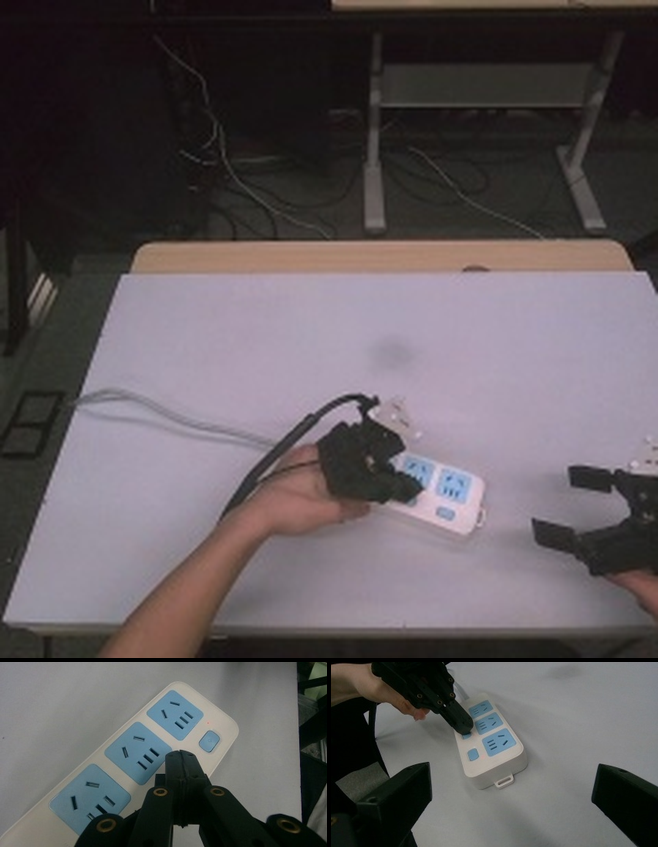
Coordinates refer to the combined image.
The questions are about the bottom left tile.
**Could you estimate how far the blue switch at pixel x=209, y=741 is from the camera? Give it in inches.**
Roughly 4.9 in.

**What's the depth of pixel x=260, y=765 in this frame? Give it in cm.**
About 16.0 cm.

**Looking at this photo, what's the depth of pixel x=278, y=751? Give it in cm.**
16.9 cm, roughly.

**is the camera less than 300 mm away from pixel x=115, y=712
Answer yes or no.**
Yes.

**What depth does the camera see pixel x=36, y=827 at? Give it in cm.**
8.9 cm from the camera.

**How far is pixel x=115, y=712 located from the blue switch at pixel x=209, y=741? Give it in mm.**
Approximately 88 mm.

